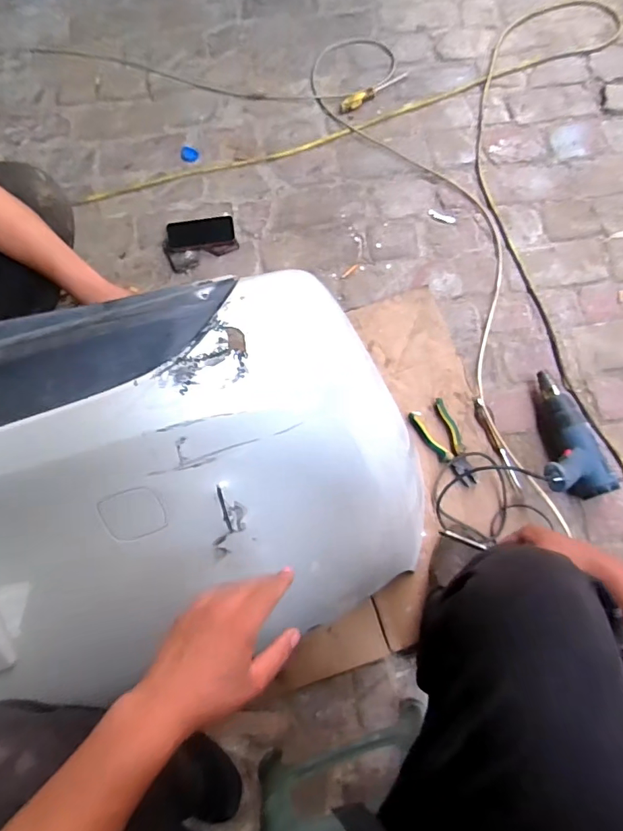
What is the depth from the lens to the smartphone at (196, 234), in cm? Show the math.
Opposite edges: (166, 236), (234, 229)
Real span across the view ≈ 16.3 cm
Apparent span = √((234 − 166)² + (236 − 229)²) = 68 px
Focal length ≈ 460 px
Distance from the camera = focal length × real span / apparent span = 460 × 16.3 / 68 = 110.3 cm
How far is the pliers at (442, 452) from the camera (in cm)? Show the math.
Opposite edges: (419, 413), (464, 487)
Real span across the view ≈ 18.0 cm
Apparent span = √((464 − 419)² + (487 − 413)²) = 87 px
Distance from the camera = focal length × real span / apparent span = 460 × 18.0 / 87 = 95.2 cm
